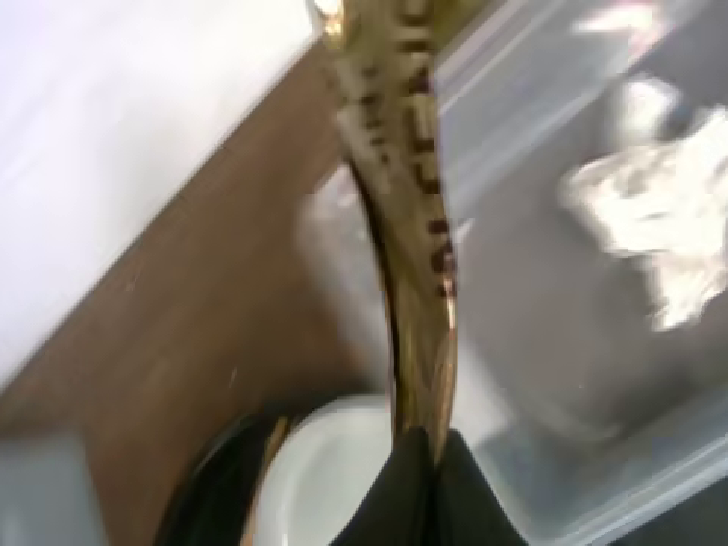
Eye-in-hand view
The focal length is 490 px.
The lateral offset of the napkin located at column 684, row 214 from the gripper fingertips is 5.0 inches to the right.
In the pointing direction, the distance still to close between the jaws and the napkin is 6.4 inches.
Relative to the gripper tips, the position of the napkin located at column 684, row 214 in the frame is higher.
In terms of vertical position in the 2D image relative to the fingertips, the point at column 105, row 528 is further down.
